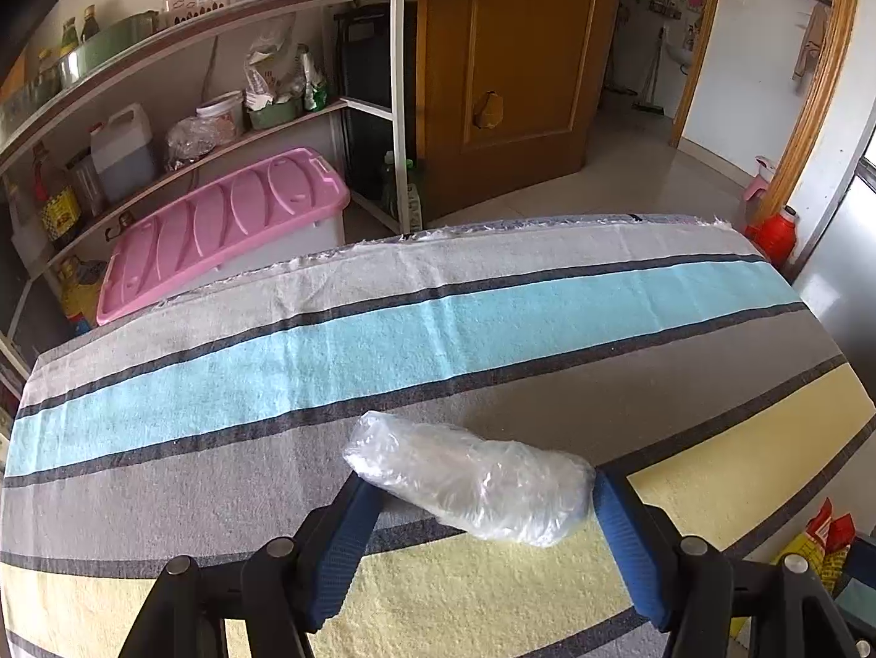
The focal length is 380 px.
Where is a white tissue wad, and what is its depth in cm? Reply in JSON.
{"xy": [488, 488], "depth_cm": 10.3}
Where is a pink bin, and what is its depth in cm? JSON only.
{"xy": [286, 193], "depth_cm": 58.1}
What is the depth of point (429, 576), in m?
0.104
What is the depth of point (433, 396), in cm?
14.2
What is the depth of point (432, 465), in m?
0.105
